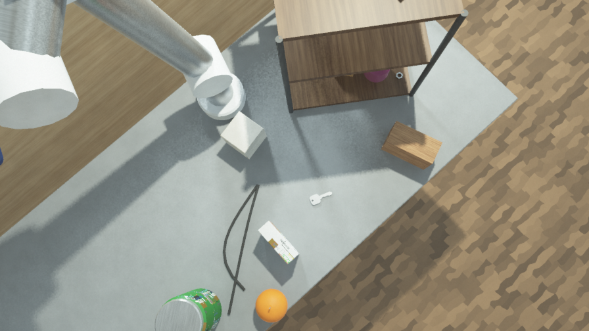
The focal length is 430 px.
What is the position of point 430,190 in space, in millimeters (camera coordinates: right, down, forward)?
(514, 93, 1630)

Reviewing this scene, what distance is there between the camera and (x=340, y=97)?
0.900 metres

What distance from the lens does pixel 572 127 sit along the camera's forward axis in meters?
1.650

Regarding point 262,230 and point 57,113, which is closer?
point 57,113

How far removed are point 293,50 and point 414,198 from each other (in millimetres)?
1037

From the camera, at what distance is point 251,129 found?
84.2cm

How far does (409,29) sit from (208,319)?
1.997 ft

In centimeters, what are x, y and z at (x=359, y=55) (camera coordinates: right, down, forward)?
(11.4, -19.1, 74.8)

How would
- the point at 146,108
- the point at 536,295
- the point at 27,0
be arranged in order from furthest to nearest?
the point at 536,295, the point at 146,108, the point at 27,0

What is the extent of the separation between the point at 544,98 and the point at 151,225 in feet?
5.064

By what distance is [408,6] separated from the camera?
591 mm

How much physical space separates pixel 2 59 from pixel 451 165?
1528mm

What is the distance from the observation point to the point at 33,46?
398 millimetres

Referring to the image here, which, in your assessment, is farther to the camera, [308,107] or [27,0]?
[308,107]

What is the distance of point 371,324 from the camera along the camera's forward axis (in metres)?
1.553

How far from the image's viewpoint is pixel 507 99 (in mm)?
894

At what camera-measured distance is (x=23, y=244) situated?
0.883 metres

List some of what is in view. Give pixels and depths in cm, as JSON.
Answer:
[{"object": "key", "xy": [318, 198], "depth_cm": 87.0}, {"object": "block", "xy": [411, 146], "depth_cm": 81.7}, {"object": "box", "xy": [278, 242], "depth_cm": 79.3}]
